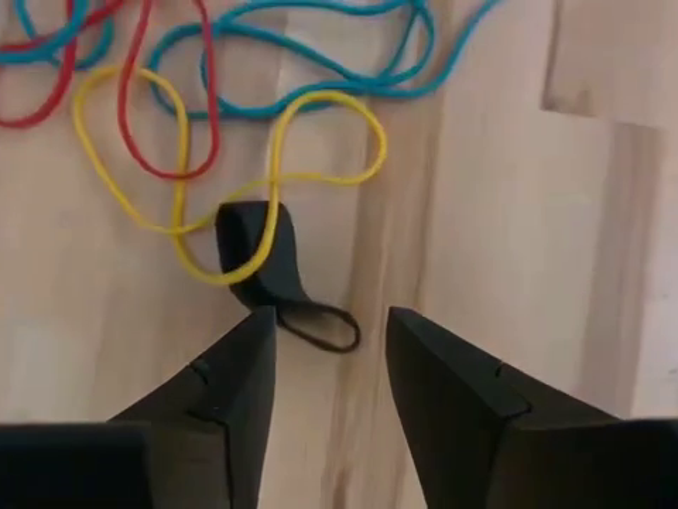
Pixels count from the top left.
Comparing point (480, 398) with point (348, 202), the object at greater depth is point (348, 202).
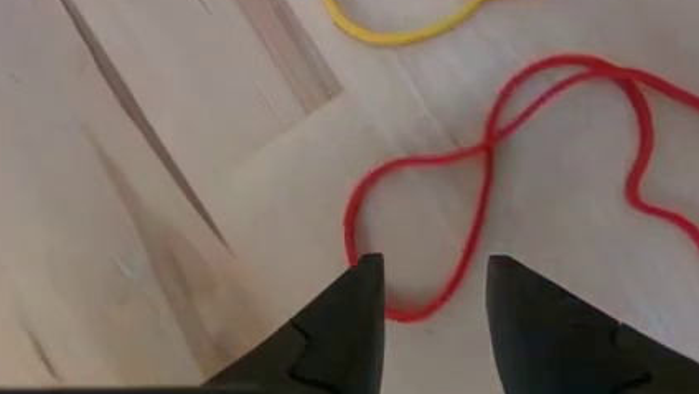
Comparing point (559, 193) with point (32, 251), the object at greater depth is point (32, 251).
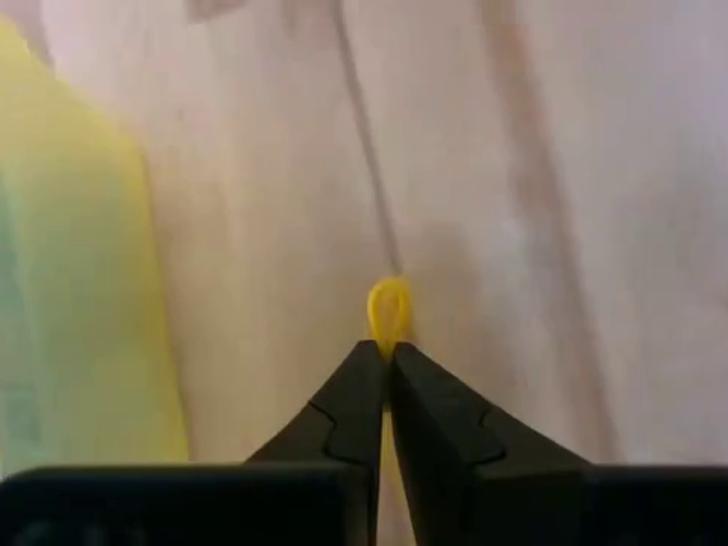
Comparing point (67, 190) with point (164, 25), the object at greater depth is point (164, 25).
